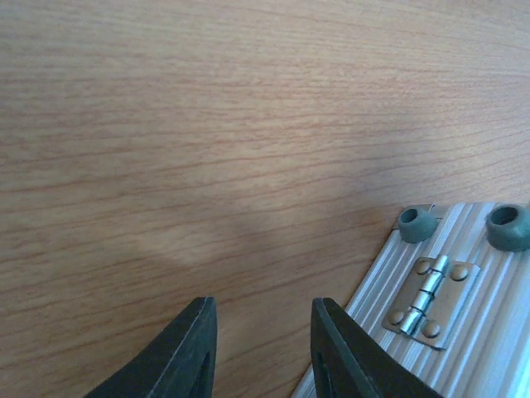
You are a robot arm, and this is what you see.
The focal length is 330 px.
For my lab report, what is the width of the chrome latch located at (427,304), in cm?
2.0cm.
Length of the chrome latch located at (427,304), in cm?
3.0cm.
